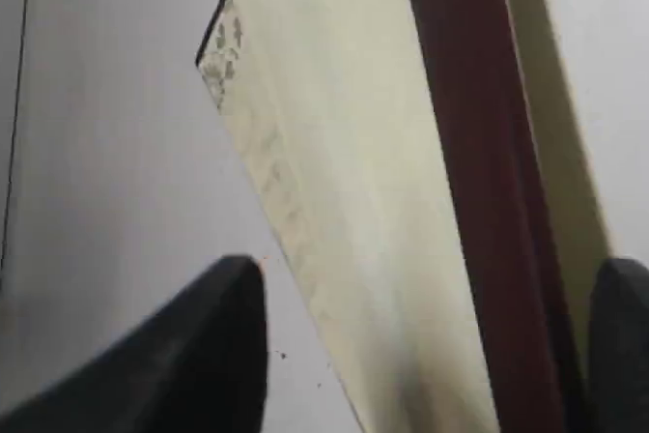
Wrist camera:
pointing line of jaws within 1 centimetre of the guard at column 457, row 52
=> No
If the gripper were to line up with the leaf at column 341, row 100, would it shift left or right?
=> left
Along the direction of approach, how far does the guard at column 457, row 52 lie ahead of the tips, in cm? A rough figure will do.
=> 3
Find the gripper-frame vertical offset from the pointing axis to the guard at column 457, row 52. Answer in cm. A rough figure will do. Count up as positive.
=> 3
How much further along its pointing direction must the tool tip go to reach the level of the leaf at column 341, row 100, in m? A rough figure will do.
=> 0.07
